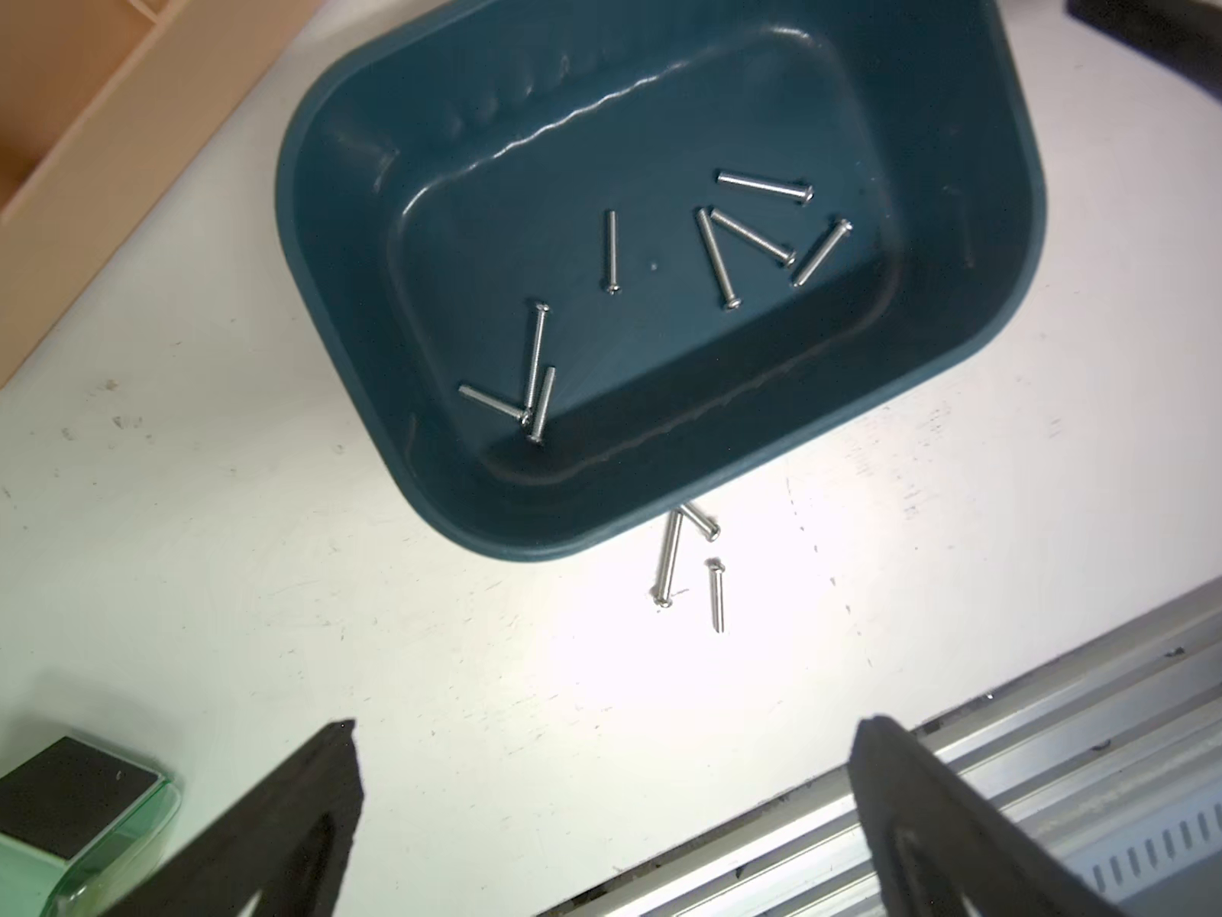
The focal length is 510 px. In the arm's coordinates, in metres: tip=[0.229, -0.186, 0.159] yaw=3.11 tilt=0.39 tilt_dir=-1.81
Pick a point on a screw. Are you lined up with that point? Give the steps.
Screw: pixel (843, 224)
Going straight down, the gripper lands at: (588, 536)
Gap right in the picture ≈ 0.117 m
Gap up in the picture ≈ 0.135 m
Picture right, in the arm's axes = (cos(yaw), sin(yaw)) = (cos(3.11), sin(3.11)) = (-1.000, 0.032)
Picture up, in the arm's axes = (-sin(yaw), cos(yaw)) = (-0.032, -1.000)
Move = gap right × picture right + gap up × picture up = 0.117 × (-1.000, 0.032) + 0.135 × (-0.032, -1.000) = (-0.121, -0.131) m
New position = tip + move = (0.229, -0.186) + (-0.121, -0.131) = (0.108, -0.317) m
Length of the move = √((-0.121)² + (-0.131)²) = 0.178 m
Lined up (within 0.02 m)? 0.178 ≥ 0.02, so no
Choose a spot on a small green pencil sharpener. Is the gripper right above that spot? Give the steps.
Small green pencil sharpener: pixel (53, 842)
Going straight down, the gripper lands at: (588, 536)
Gap right in the picture ≈ -0.205 m
Gap up in the picture ≈ -0.096 m
Picture right, in the arm's axes = (cos(yaw), sin(yaw)) = (cos(3.11), sin(3.11)) = (-1.000, 0.032)
Picture up, in the arm's axes = (-sin(yaw), cos(yaw)) = (-0.032, -1.000)
Move = gap right × picture right + gap up × picture up = -0.205 × (-1.000, 0.032) + (-0.096) × (-0.032, -1.000) = (0.208, 0.089) m
New position = tip + move = (0.229, -0.186) + (0.208, 0.089) = (0.437, -0.097) m
Length of the move = √(0.208² + 0.089²) = 0.226 m
Lined up (within 0.02 m)? 0.226 ≥ 0.02, so no
